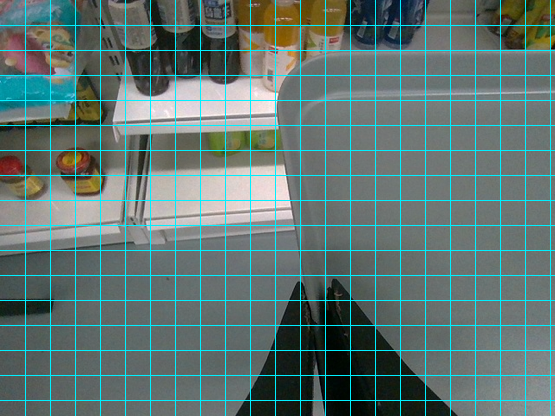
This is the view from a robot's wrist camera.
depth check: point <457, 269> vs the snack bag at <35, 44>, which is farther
The snack bag at <35, 44>.
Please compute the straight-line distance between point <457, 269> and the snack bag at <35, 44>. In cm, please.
76.1 centimeters.
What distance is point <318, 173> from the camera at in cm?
13.0 centimeters.
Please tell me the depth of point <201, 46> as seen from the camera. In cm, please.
69.1 centimeters.
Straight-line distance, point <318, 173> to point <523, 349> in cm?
8.3 centimeters.
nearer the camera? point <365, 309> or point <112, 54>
Point <365, 309>.
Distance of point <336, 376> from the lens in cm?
8.4 centimeters.
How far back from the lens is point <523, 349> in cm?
9.7 centimeters.
